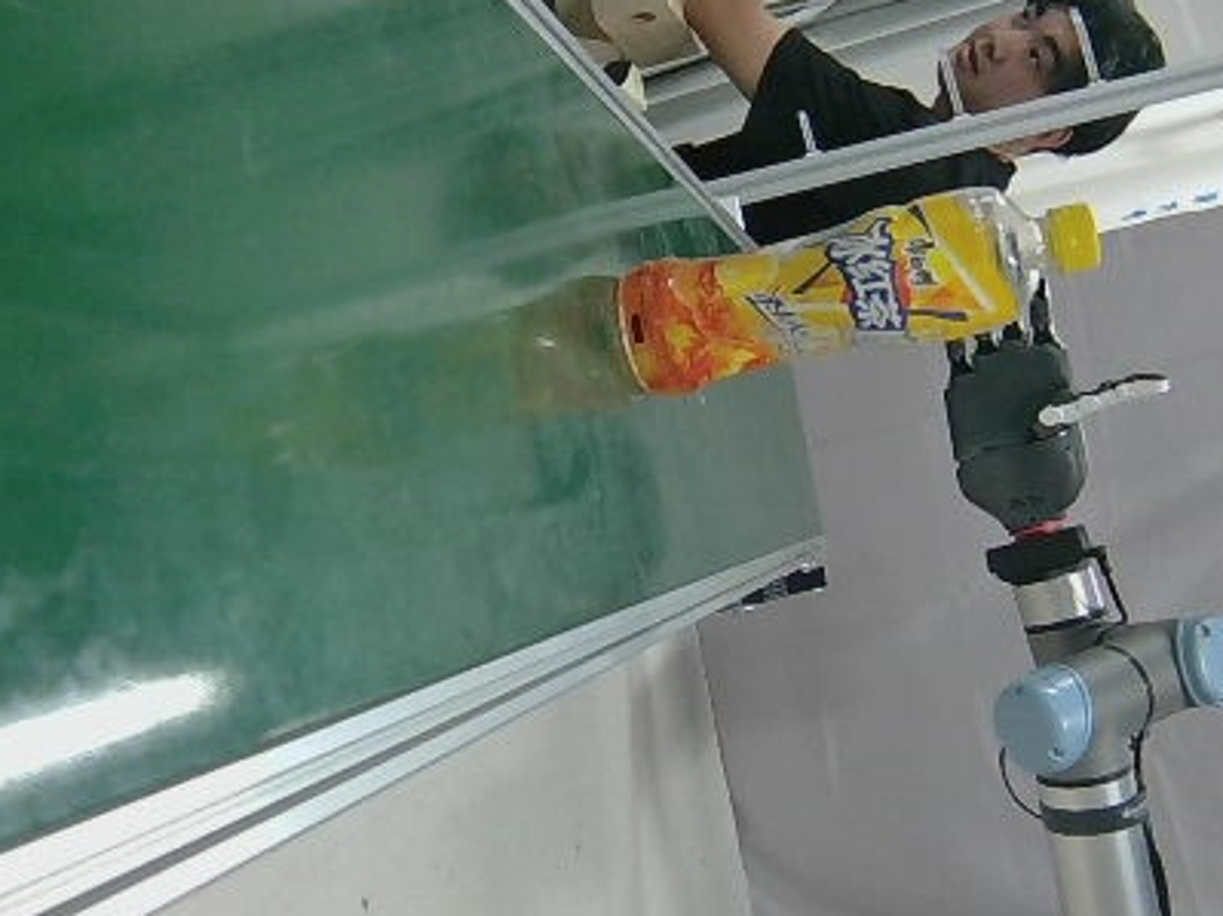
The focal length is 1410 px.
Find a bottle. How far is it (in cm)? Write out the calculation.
Location: (933, 271)
Opposite edges: (846, 224), (871, 338)
Size in the image = √((871 − 846)² + (338 − 224)²) = 117 px
True size ≈ 5.8 cm
Distance = focal length × true size / size in the image = 1410 × 5.8 / 117 = 69.9 cm
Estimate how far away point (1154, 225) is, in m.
1.52
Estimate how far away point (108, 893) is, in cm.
22.2
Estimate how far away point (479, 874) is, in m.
0.90
